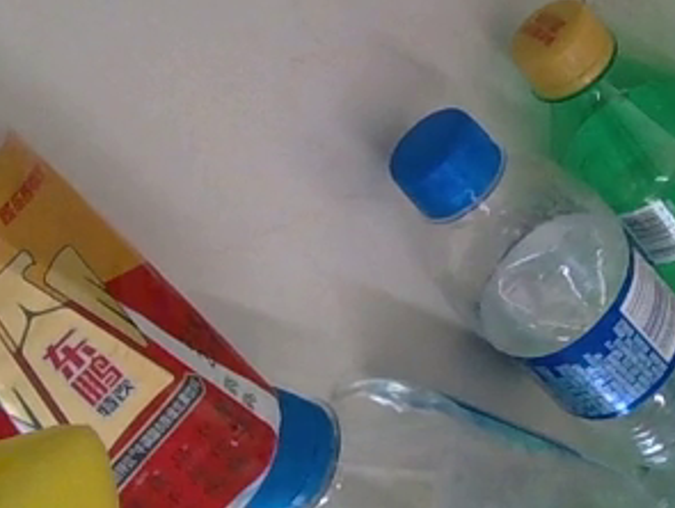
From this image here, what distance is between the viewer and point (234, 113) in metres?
0.253

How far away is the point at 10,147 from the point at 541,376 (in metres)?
0.182

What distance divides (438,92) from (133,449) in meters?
0.157

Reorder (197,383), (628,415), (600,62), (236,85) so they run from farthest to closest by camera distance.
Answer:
(628,415), (600,62), (236,85), (197,383)

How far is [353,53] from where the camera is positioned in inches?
10.74

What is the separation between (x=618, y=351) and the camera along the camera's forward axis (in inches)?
11.05

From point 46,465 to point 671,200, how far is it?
9.71 inches

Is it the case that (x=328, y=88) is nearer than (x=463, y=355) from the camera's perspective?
Yes

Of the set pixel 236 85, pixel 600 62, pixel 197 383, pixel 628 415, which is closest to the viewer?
pixel 197 383

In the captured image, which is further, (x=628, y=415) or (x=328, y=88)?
(x=628, y=415)

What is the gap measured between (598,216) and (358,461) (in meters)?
0.102

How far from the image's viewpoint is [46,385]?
0.579ft

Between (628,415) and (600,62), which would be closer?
(600,62)

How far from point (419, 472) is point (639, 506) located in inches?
3.99

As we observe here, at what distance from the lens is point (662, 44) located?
1.015ft

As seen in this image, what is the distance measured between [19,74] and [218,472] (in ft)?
0.339

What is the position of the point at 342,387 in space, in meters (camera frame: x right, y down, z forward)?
(0.002, 0.040, 0.286)

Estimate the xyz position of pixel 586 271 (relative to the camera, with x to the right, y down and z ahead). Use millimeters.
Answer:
(76, 5, 270)

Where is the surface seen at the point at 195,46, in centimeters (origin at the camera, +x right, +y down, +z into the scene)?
(-3.8, -5.6, 24.4)

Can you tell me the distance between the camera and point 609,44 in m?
0.274

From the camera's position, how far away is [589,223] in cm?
27.0

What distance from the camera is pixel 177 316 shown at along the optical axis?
19.9cm

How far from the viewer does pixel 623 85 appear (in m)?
0.285
